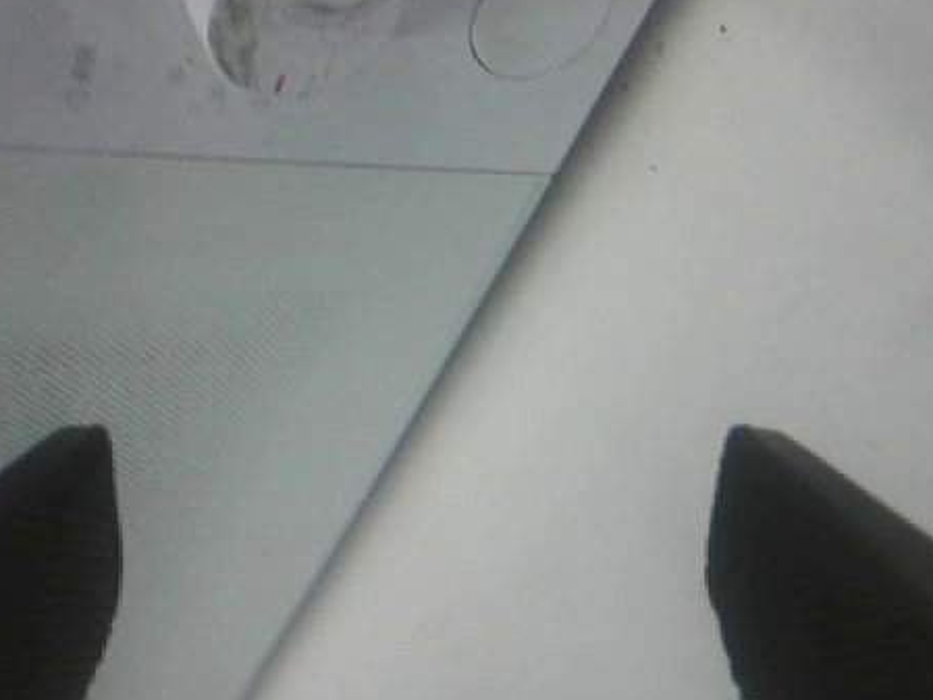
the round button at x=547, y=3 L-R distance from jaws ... 3cm right
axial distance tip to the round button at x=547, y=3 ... 13cm
